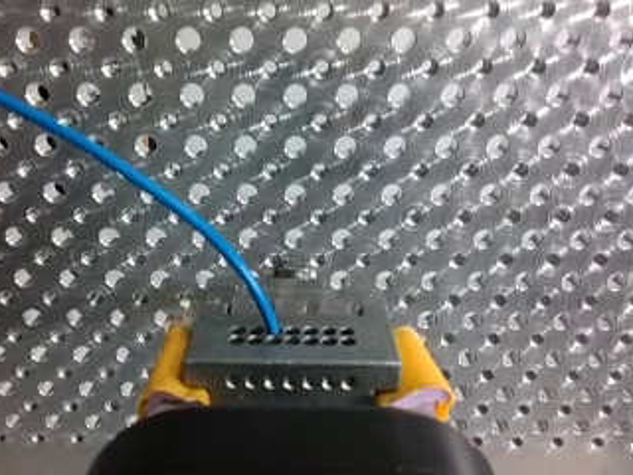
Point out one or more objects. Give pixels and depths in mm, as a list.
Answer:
- table (505, 149): 242 mm

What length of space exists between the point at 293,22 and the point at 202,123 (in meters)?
0.051

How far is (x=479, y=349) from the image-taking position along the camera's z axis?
278 millimetres

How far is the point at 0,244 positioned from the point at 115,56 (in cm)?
9.7

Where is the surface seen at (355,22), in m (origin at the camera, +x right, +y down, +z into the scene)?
(0.014, -0.079, 0.222)

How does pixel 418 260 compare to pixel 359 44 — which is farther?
pixel 418 260

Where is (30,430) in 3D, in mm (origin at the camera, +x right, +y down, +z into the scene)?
(-143, 97, 291)

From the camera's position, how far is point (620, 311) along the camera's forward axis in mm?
272

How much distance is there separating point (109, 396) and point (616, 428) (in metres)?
0.248

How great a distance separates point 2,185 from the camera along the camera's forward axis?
243 millimetres

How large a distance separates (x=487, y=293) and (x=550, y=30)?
10.9cm

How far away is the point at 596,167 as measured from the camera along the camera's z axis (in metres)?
0.246

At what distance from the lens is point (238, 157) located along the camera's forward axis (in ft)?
0.787

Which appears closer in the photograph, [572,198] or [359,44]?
[359,44]

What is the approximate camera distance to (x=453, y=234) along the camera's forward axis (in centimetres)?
25.5

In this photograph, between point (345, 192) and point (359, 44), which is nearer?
point (359, 44)

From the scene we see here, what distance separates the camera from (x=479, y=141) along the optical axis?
24.0 cm

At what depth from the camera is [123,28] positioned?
220 mm
